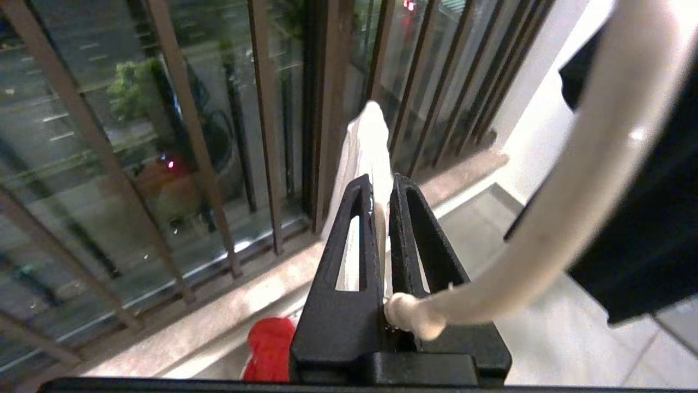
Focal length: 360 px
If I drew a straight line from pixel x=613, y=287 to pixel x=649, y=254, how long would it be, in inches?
4.2 in

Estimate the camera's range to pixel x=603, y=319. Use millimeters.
1313 mm

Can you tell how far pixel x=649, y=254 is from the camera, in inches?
24.5 in

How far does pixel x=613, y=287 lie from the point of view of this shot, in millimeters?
696 mm

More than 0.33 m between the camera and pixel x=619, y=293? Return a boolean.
true

